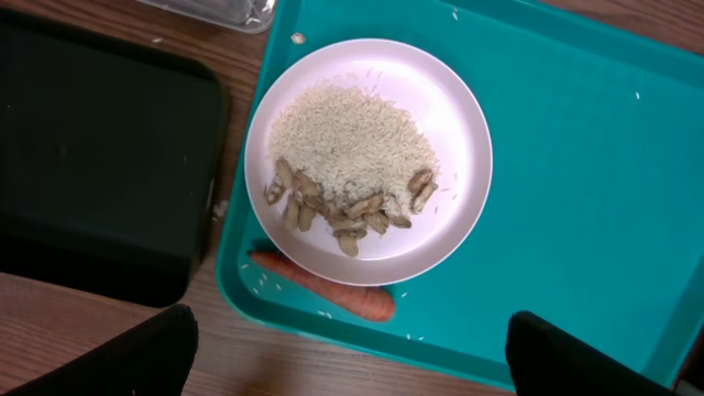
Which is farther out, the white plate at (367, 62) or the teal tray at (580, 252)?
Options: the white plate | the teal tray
the teal tray
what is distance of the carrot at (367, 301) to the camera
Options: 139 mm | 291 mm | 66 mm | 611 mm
291 mm
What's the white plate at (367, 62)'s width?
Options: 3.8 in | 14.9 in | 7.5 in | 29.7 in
7.5 in
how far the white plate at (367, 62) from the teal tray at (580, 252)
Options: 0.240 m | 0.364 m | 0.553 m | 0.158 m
0.240 m
